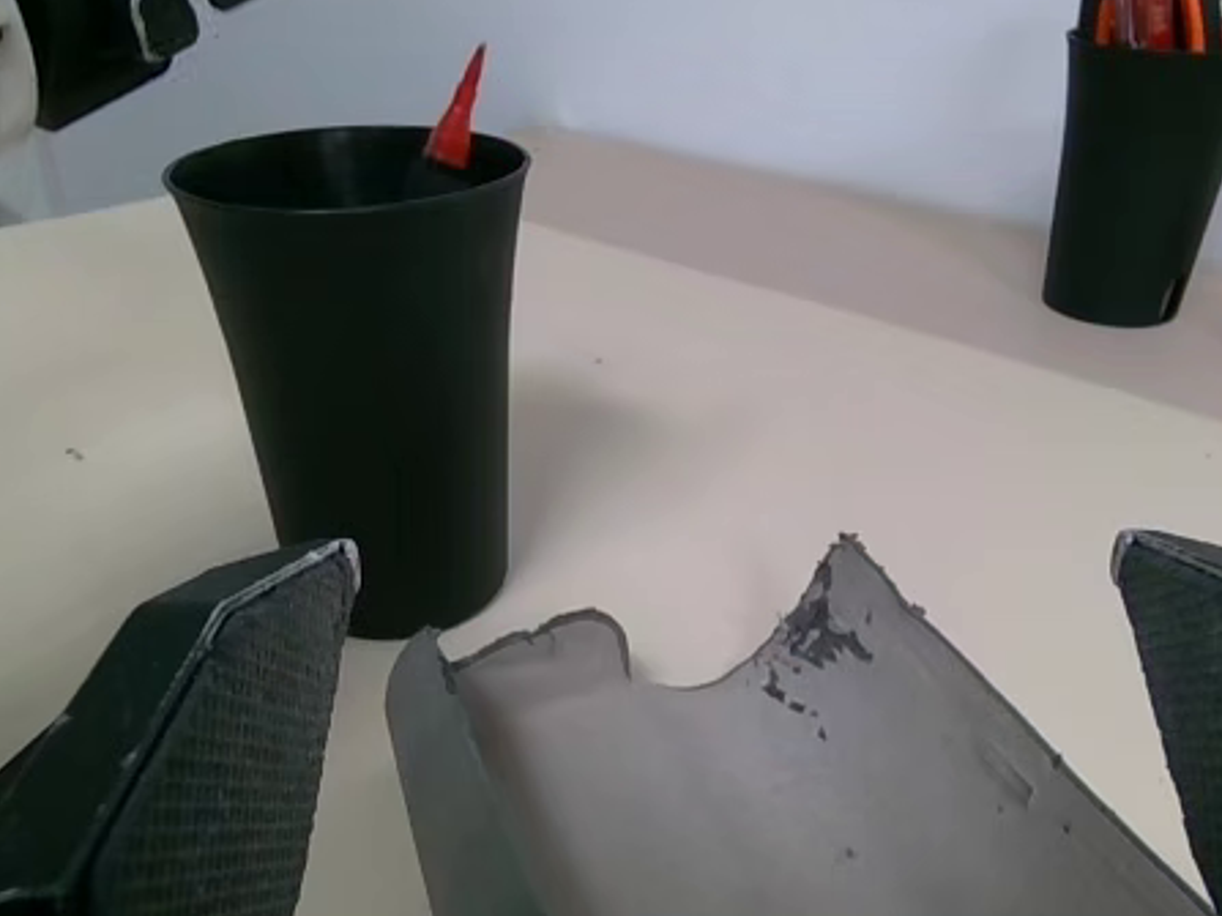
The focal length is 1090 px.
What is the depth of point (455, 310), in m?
0.238
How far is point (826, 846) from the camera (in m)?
0.217
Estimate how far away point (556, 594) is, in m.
0.295
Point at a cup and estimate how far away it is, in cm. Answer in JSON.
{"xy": [362, 356], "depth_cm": 23.1}
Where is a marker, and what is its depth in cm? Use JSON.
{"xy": [452, 118], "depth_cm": 25.7}
